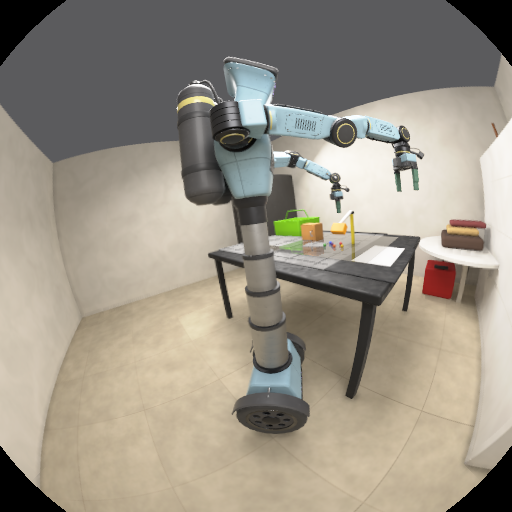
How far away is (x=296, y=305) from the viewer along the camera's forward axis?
2.07 m

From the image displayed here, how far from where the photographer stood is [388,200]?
7.226 feet

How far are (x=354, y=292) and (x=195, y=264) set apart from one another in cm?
302.5

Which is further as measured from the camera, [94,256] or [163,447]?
[94,256]

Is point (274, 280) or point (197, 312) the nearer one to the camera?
point (274, 280)

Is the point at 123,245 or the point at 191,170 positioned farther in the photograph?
the point at 123,245

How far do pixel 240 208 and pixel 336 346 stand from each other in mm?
1288

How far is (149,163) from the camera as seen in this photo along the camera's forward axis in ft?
8.51

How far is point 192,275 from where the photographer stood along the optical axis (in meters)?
3.30

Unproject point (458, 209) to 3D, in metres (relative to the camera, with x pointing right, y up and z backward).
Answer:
(2.516, 0.578, -1.372)

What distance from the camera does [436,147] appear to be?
1363 millimetres

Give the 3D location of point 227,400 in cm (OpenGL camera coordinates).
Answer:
(-17.9, -91.0, -96.1)

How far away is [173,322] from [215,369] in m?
1.00

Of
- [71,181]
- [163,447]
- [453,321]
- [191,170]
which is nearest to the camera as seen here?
[191,170]

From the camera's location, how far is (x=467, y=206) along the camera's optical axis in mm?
1250

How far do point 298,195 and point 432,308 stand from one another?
299.6 cm

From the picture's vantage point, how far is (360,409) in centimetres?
71.5

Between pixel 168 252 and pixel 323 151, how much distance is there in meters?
3.16

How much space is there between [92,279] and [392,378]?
377.4cm

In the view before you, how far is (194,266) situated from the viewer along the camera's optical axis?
330.9cm

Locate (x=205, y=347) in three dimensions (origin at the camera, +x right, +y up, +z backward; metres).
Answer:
(-0.449, -0.813, -1.533)

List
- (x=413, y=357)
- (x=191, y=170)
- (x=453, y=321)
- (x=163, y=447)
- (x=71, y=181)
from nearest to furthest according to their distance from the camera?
(x=191, y=170), (x=163, y=447), (x=413, y=357), (x=453, y=321), (x=71, y=181)

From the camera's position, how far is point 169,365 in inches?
51.17
